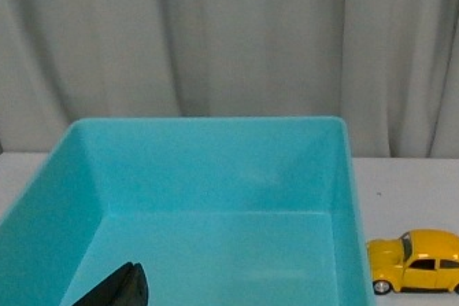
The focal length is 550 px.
In the left-right direction, the toy at pixel x=429, y=262 is displaced from the claw by 8.6 cm to the right.
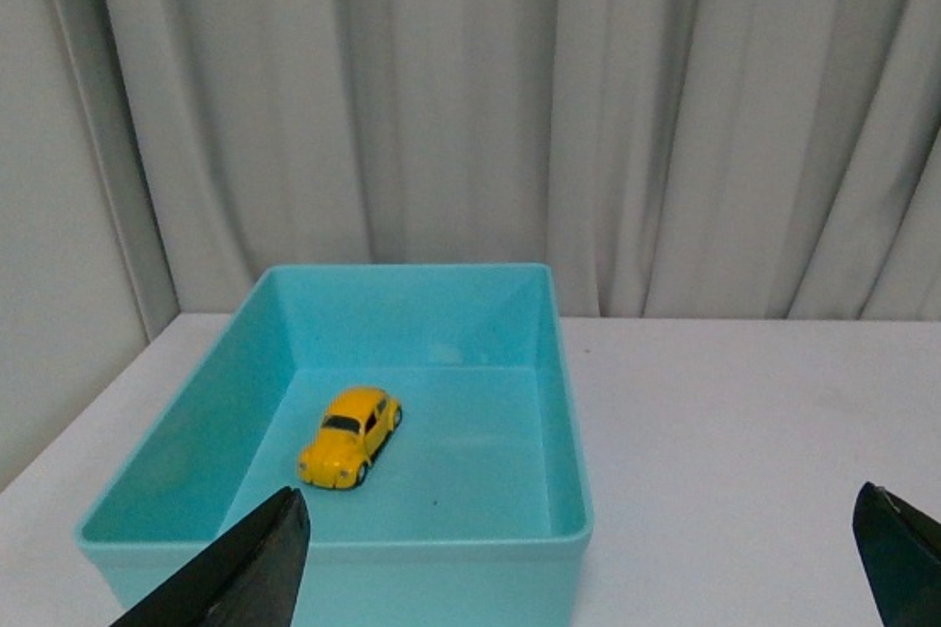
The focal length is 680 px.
In the left-right direction, the yellow beetle toy is displaced from the claw by 11.5 cm to the left.
